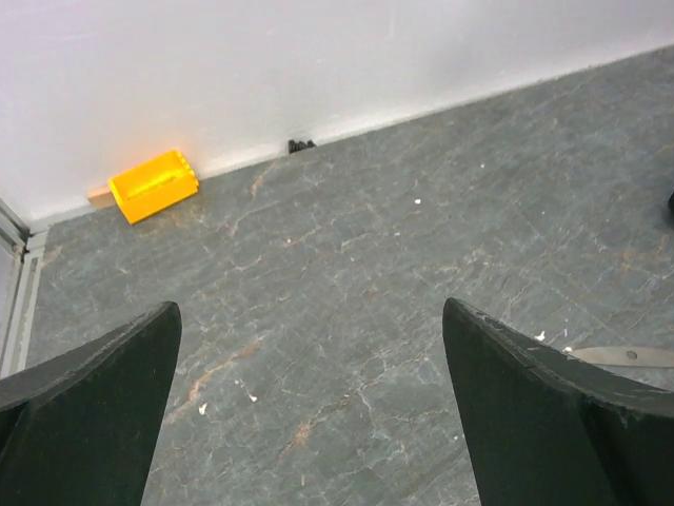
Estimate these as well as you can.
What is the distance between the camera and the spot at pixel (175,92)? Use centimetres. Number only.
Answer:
54.5
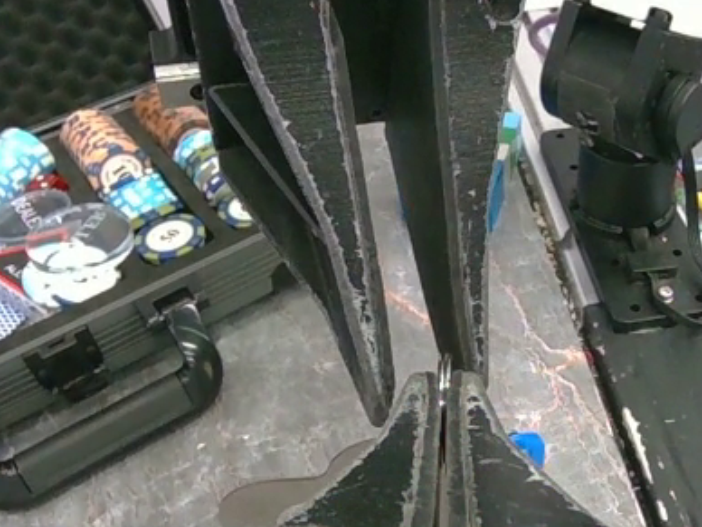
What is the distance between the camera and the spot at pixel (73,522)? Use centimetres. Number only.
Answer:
40.6
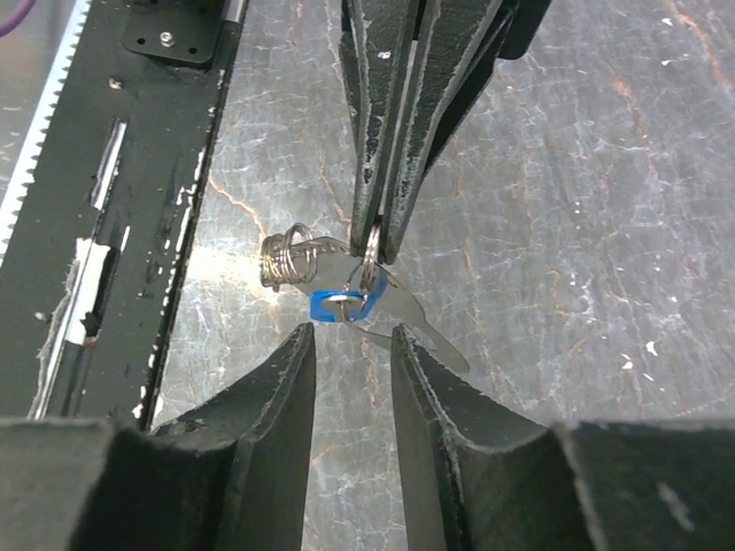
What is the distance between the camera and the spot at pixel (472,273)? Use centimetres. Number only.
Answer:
37.4
